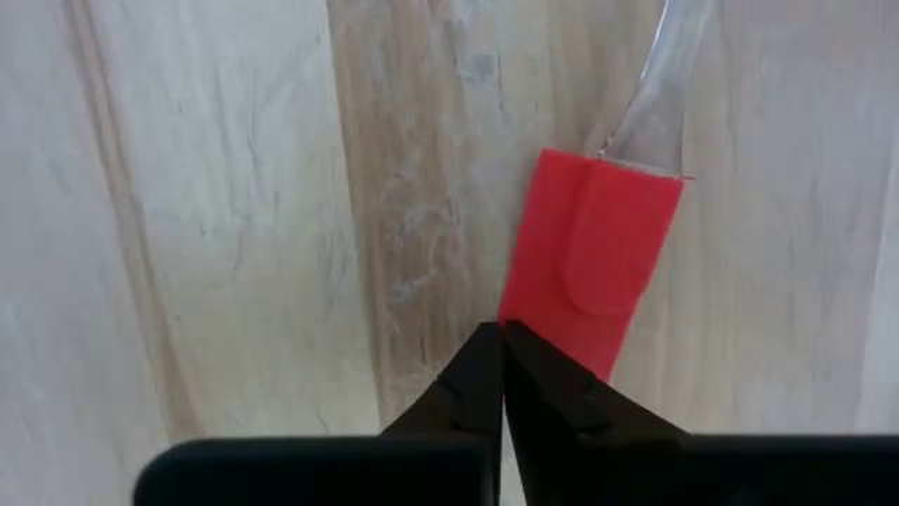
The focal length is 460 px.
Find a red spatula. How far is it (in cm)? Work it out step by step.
Pixel: (590, 267)
Endpoints: (551, 150), (679, 198)
Size in pixels = √((679 − 551)² + (198 − 150)²) = 137 px
Actual size ≈ 2.9 cm
Distance = focal length × actual size ÷ size in pixels = 460 × 2.9 ÷ 137 = 9.7 cm
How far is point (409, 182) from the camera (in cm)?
9.9
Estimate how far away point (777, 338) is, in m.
0.12
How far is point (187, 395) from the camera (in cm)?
10.0
